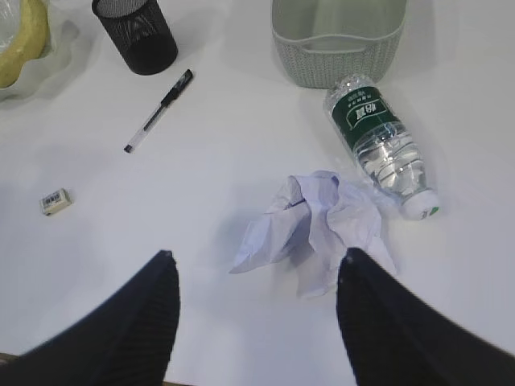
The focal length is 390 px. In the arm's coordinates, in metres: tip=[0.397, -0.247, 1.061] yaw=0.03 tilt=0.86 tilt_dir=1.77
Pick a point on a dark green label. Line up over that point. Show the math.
Dark green label: at (364, 114)
Going straight down, the gripper lands at: (306, 323)
Offset right in the picture ~ 0.074 m
Offset up in the picture ~ 0.200 m
Picture right, in the arm's axes = (cos(yaw), sin(yaw)) = (cos(0.03), sin(0.03)) = (1.000, 0.030)
Picture up, in the arm's axes = (-sin(yaw), cos(yaw)) = (-0.030, 1.000)
Move = offset right * picture right + offset up * picture up = 0.074 * (1.000, 0.030) + 0.200 * (-0.030, 1.000) = (0.068, 0.202) m
Target = tip + move = (0.397, -0.247) + (0.068, 0.202) = (0.465, -0.045) m
Length of the move = sqrt(0.068**2 + 0.202**2) = 0.213 m
Already lined up (within 0.02 m)? 0.213 >= 0.02, so no
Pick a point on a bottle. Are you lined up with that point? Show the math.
Bottle: at (379, 143)
Going straight down, the gripper lands at: (306, 323)
Offset right in the picture ~ 0.085 m
Offset up in the picture ~ 0.166 m
Picture right, in the arm's axes = (cos(yaw), sin(yaw)) = (cos(0.03), sin(0.03)) = (1.000, 0.030)
Picture up, in the arm's axes = (-sin(yaw), cos(yaw)) = (-0.030, 1.000)
Move = offset right * picture right + offset up * picture up = 0.085 * (1.000, 0.030) + 0.166 * (-0.030, 1.000) = (0.080, 0.169) m
Target = tip + move = (0.397, -0.247) + (0.080, 0.169) = (0.477, -0.078) m
Length of the move = sqrt(0.080**2 + 0.169**2) = 0.187 m
Lined up (within 0.02 m)? 0.187 >= 0.02, so no
